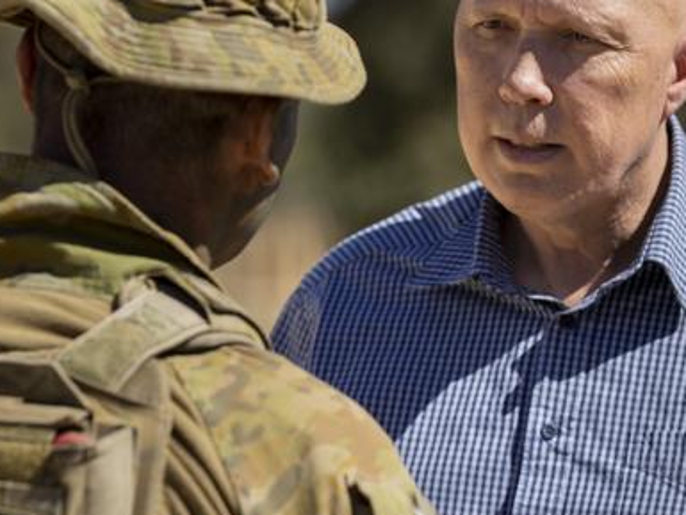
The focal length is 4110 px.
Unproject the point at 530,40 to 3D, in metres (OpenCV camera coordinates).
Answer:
(0.35, -0.41, 7.76)

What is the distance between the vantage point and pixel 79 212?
523 centimetres

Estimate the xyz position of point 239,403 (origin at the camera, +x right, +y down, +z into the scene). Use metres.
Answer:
(-0.13, 0.18, 5.12)

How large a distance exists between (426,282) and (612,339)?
612mm

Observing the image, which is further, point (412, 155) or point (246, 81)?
point (412, 155)

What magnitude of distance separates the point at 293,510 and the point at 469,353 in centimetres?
280

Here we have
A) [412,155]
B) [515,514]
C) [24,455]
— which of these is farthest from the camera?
[412,155]

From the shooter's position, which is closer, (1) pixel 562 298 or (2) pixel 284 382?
(2) pixel 284 382

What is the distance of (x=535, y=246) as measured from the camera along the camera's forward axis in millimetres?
8106

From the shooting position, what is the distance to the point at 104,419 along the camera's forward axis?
5015mm

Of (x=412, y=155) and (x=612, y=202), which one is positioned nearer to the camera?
(x=612, y=202)

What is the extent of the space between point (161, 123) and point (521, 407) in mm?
2384

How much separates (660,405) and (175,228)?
218cm

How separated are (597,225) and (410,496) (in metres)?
2.80

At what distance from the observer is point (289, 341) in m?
8.55

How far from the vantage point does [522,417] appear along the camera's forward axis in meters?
7.55

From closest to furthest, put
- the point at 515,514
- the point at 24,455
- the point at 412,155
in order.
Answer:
the point at 24,455 < the point at 515,514 < the point at 412,155

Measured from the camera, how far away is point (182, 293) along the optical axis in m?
5.29

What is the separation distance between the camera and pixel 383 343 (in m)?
8.06

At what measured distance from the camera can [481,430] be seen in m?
7.60

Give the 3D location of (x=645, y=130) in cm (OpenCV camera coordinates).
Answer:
(58, -24, 787)

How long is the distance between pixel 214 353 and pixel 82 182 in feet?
0.90

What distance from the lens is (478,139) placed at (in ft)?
25.8
